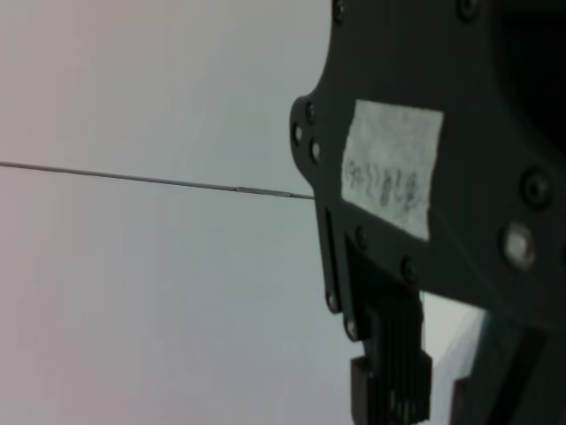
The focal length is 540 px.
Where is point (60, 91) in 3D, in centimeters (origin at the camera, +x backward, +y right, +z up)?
(-42.7, -17.0, 9.7)

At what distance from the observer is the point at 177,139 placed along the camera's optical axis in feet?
1.430

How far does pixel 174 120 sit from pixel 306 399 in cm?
24.7

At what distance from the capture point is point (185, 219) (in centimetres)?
43.7

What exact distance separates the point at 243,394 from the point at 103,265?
150 millimetres

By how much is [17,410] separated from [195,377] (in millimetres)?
128

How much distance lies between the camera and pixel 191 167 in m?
0.438

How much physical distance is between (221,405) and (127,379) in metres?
0.074

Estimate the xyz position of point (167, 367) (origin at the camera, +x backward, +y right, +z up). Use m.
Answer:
(-0.419, -0.085, -0.118)

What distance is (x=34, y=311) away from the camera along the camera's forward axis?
41.5 cm

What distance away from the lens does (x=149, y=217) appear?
1.425 ft

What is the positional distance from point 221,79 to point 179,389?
24.5 cm

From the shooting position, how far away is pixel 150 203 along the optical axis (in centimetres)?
43.5

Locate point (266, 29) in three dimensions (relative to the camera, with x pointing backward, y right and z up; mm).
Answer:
(-432, -8, 148)

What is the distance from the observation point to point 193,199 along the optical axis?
0.438 metres

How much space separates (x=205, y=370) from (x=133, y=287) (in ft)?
0.283

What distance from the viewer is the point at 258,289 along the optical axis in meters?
0.440

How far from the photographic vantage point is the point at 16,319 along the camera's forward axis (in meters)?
0.412
